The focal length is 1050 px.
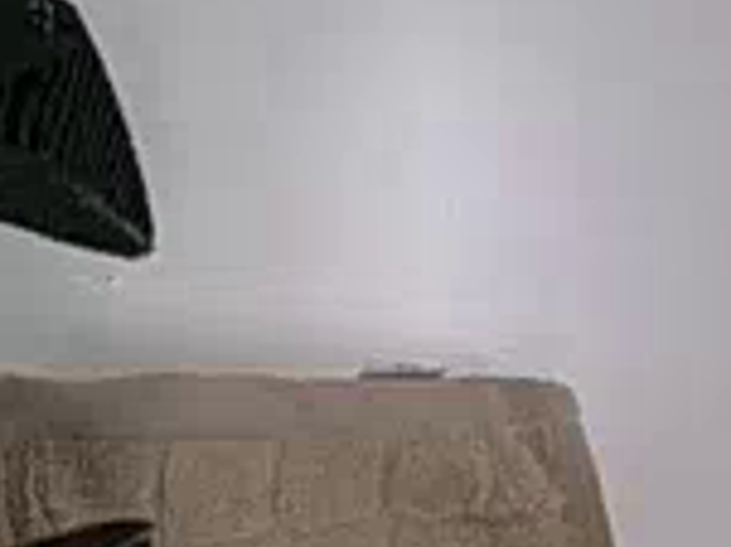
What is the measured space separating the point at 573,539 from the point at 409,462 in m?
0.056

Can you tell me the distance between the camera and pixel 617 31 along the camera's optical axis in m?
0.398

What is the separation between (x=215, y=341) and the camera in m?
0.274

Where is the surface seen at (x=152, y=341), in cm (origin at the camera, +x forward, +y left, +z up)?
(26.7, 5.1, -1.7)

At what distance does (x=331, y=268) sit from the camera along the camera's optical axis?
0.299 m

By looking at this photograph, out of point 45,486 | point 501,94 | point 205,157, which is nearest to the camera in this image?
point 45,486

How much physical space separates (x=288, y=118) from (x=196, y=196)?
0.130 feet

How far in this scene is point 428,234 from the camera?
320mm

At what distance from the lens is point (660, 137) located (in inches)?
15.37

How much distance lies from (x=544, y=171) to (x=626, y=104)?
0.057 metres

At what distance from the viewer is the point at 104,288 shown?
0.877 ft

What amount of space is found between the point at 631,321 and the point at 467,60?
0.103 meters

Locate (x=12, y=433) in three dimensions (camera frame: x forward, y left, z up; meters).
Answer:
(0.242, 0.077, -0.036)

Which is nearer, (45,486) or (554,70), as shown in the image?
(45,486)

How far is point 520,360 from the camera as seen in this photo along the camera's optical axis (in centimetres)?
32.0

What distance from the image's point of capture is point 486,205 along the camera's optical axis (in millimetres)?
335

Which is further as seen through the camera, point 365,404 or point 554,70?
point 554,70

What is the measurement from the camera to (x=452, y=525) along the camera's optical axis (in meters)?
0.281

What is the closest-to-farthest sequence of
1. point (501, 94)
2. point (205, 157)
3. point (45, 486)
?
point (45, 486) < point (205, 157) < point (501, 94)

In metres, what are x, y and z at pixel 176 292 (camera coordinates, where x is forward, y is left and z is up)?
(0.275, 0.046, -0.006)

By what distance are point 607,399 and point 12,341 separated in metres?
0.179

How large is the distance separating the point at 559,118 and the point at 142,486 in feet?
0.643

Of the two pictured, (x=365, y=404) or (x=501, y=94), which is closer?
(x=365, y=404)
